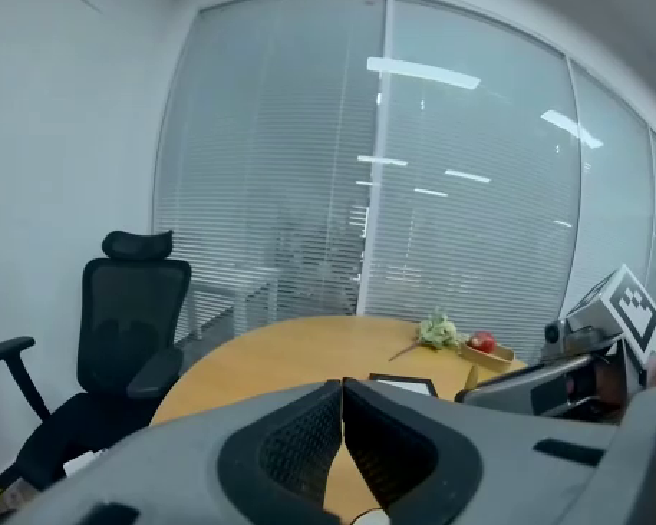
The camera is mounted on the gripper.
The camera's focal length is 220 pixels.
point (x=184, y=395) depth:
33.2 cm.
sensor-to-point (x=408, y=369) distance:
50.4 cm.
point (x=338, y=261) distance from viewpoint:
87.2 cm.
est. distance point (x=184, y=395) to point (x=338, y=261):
67.7 cm.
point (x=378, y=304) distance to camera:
85.8 cm.
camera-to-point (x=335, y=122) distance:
79.5 cm.
